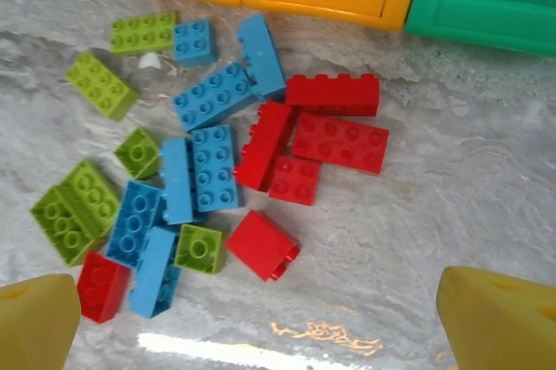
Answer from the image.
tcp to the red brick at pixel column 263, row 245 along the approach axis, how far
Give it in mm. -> around 134 mm
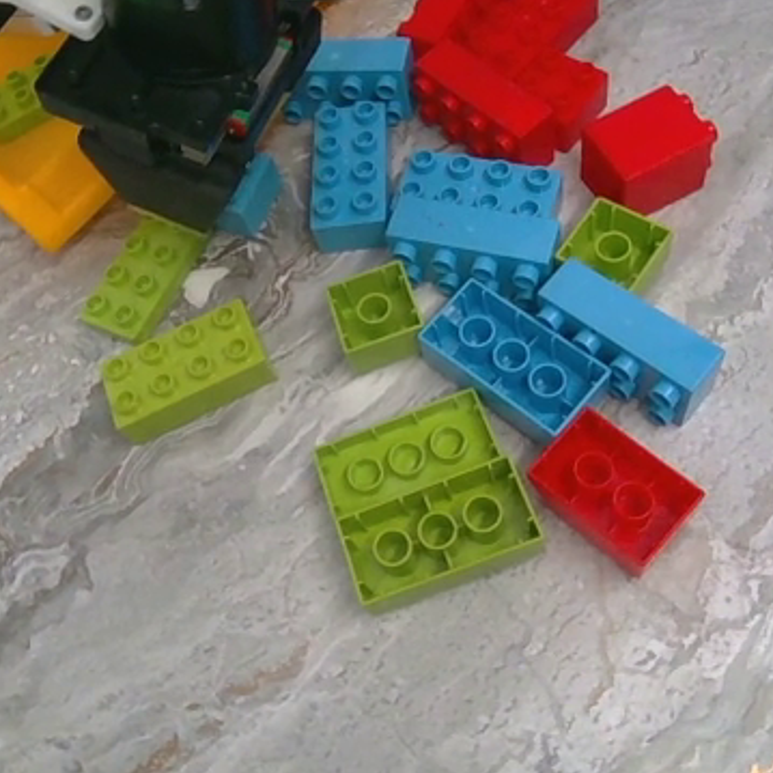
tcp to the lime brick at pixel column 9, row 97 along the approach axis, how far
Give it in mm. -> around 382 mm
